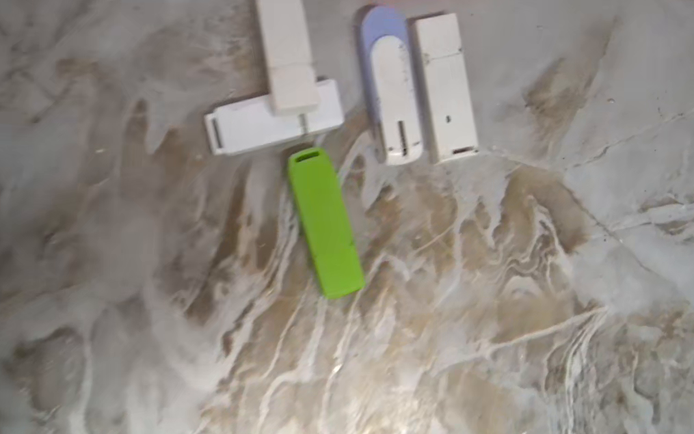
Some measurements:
Need the farther of the surface at (624,203) and the surface at (83,181) from the camera. the surface at (624,203)
How far do you reckon the surface at (624,203) is from the surface at (407,333)? roughly 11.4 cm
How far away does the surface at (354,129) sit from the point where this was shot? roughly 20.8 cm
So how far away from us is the surface at (327,134) in this picture? roughly 20.5 cm
Give the depth of the surface at (62,104) relative to the camera. roughly 17.7 cm
